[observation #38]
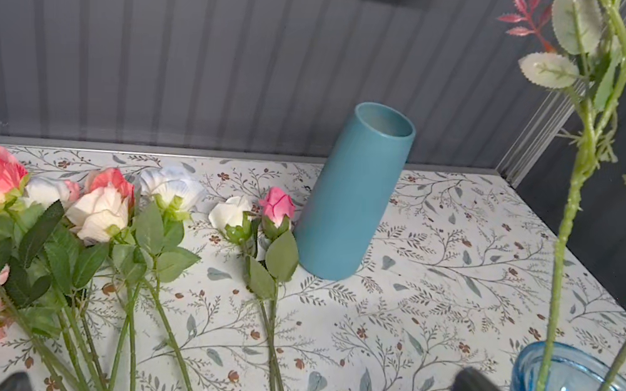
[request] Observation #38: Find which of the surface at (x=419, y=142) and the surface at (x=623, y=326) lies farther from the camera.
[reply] surface at (x=419, y=142)
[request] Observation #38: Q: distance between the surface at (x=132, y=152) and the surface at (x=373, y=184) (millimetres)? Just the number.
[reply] 383
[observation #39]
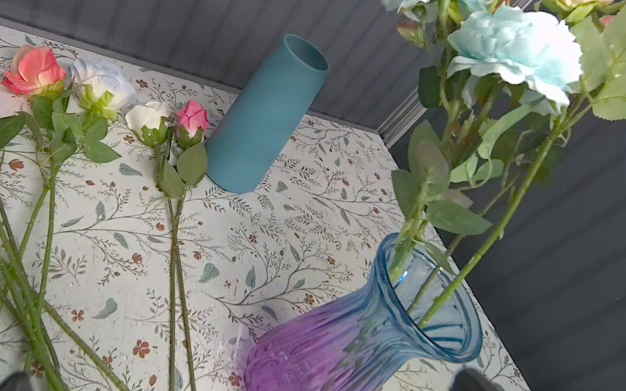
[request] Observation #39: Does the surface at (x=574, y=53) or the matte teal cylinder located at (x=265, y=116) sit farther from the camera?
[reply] matte teal cylinder located at (x=265, y=116)
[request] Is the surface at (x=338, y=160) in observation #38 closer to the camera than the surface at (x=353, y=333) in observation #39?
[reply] Nope.
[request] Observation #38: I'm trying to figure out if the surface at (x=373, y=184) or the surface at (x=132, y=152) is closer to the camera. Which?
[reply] surface at (x=373, y=184)
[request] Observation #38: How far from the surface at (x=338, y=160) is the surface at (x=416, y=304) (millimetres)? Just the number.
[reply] 234
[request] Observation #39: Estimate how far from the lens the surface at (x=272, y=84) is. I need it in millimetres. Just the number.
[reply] 510
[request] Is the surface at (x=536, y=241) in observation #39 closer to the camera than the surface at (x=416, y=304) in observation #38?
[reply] Nope.
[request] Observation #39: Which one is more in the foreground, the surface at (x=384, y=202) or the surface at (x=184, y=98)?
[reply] surface at (x=184, y=98)
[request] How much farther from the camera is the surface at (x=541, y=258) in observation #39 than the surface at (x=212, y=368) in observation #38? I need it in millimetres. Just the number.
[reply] 405
